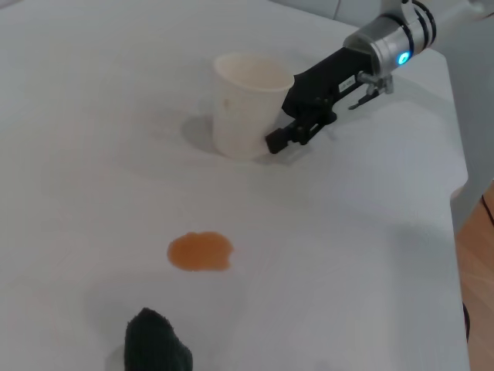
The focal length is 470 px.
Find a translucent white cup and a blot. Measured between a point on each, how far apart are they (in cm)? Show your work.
Translucent white cup: pixel (252, 110), depth ≈ 39.9 cm
Blot: pixel (194, 251), depth ≈ 34.3 cm
Difference across the image ≈ 12.1 cm
Depth difference = 39.9 − 34.3 = 5.6 cm
Distance = √(difference across the image² + depth difference²) = √(12.1² + 5.6²) = 13.3 cm
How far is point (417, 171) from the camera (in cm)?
49.7
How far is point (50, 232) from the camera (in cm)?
33.1
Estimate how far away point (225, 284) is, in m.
0.326
